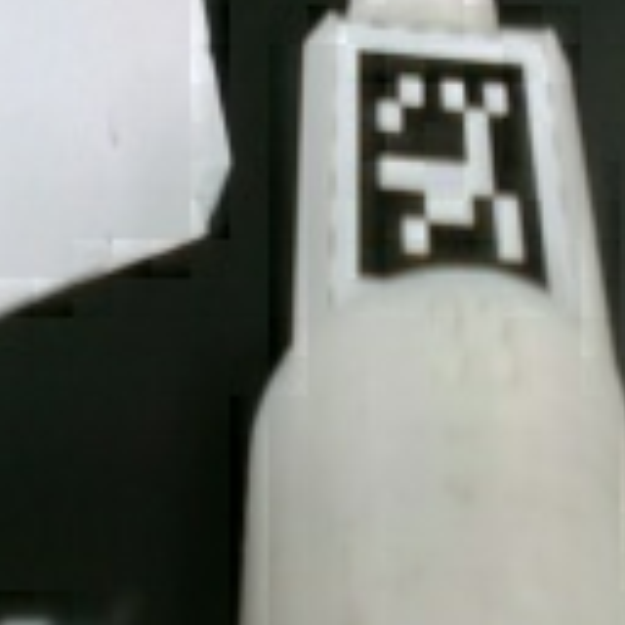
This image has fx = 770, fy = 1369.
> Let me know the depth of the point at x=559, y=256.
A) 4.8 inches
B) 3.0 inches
B
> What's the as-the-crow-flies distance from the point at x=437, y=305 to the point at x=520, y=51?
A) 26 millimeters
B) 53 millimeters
A
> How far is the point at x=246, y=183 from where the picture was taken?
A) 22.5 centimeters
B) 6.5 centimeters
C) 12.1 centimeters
C
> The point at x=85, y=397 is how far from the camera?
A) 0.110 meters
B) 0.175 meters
A
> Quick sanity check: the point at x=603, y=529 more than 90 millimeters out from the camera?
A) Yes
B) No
B
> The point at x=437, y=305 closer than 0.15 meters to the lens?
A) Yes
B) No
A
